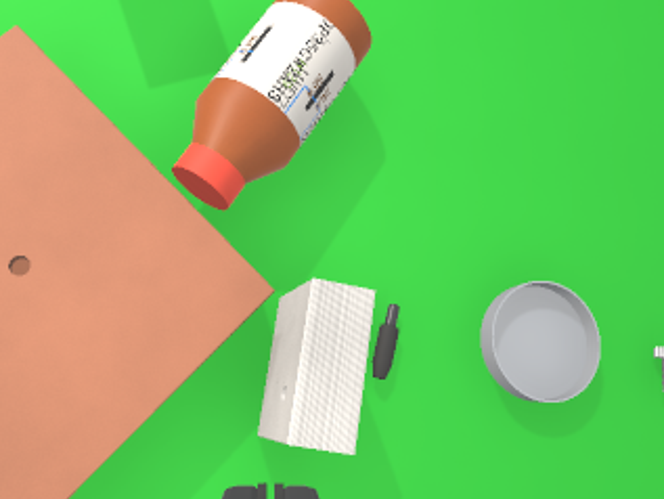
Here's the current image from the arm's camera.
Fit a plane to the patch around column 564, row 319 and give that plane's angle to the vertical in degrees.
89 deg

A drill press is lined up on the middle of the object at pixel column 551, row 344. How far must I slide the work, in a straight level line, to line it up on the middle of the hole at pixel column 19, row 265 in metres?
0.24 metres

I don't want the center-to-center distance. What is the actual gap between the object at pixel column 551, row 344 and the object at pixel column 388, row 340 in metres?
0.04 metres

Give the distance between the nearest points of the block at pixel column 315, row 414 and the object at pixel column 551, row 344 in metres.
0.08 metres

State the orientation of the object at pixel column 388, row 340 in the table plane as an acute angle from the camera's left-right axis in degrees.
76 deg

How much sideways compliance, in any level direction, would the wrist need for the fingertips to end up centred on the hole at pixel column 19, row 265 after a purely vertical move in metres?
0.09 metres

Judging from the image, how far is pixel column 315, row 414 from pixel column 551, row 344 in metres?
0.15 metres

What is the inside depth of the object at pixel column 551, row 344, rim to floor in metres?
0.01 metres

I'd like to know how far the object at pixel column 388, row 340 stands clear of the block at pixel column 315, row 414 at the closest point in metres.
0.02 metres

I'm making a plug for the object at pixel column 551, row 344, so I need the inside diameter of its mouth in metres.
0.06 metres

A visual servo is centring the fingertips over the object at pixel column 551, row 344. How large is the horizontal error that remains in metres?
0.19 metres

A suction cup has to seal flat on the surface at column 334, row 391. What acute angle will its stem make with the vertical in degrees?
0 deg

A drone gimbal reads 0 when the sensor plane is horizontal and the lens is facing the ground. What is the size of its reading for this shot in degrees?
20 deg

